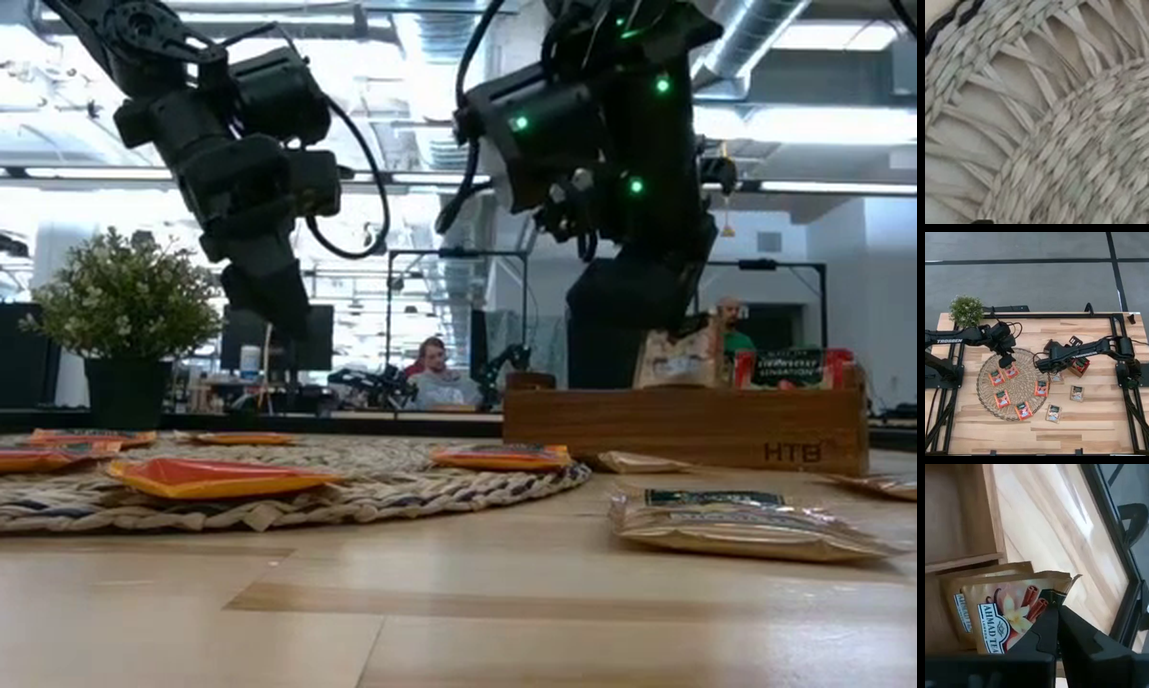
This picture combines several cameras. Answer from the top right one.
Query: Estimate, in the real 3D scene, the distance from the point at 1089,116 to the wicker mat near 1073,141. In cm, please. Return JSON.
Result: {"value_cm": 1.3}
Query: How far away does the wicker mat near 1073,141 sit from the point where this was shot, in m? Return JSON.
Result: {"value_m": 0.198}
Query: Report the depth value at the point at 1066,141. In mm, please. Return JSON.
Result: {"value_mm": 197}
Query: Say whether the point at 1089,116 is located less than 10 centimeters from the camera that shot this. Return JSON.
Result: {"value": false}
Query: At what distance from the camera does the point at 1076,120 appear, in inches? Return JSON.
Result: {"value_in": 7.9}
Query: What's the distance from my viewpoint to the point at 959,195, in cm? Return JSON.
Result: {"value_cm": 18.3}
